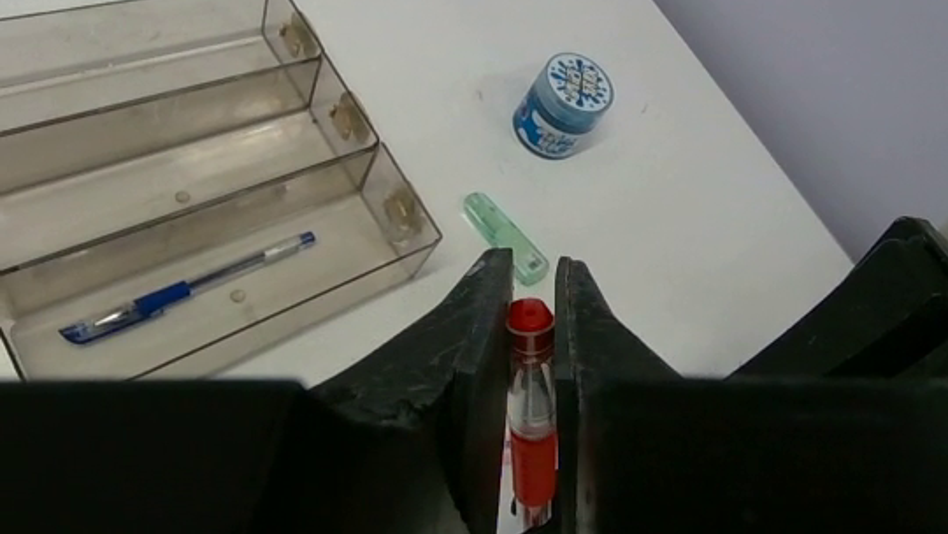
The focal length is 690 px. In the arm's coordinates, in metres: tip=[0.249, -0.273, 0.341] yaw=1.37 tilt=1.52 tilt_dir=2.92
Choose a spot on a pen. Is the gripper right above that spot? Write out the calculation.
Pen: pixel (185, 288)
Going straight down, the gripper lands at: (294, 528)
Gap right in the picture ≈ -0.094 m
Gap up in the picture ≈ 0.123 m
Picture right, in the arm's axes = (cos(yaw), sin(yaw)) = (cos(1.37), sin(1.37)) = (0.199, 0.980)
Picture up, in the arm's axes = (-sin(yaw), cos(yaw)) = (-0.980, 0.199)
Move = gap right · picture right + gap up · picture up = -0.094 · (0.199, 0.980) + 0.123 · (-0.980, 0.199) = (-0.139, -0.068) m
New position = tip + move = (0.249, -0.273) + (-0.139, -0.068) = (0.110, -0.341) m
Distance to move = √((-0.139)² + (-0.068)²) = 0.155 m
Lined up (within 0.02 m)? 0.155 ≥ 0.02, so no
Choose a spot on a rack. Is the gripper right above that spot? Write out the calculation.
Rack: pixel (334, 127)
Going straight down, the gripper lands at: (294, 528)
Gap right in the picture ≈ -0.036 m, after correcting for the viewing angle (in raw pixels, the point is right of the landing spot)
Gap up in the picture ≈ 0.261 m
Picture right, in the arm's axes = (cos(yaw), sin(yaw)) = (cos(1.37), sin(1.37)) = (0.199, 0.980)
Picture up, in the arm's axes = (-sin(yaw), cos(yaw)) = (-0.980, 0.199)
Move = gap right · picture right + gap up · picture up = -0.036 · (0.199, 0.980) + 0.261 · (-0.980, 0.199) = (-0.263, 0.017) m
New position = tip + move = (0.249, -0.273) + (-0.263, 0.017) = (-0.014, -0.256) m
Distance to move = √((-0.263)² + 0.017²) = 0.264 m
Lined up (within 0.02 m)? 0.264 ≥ 0.02, so no
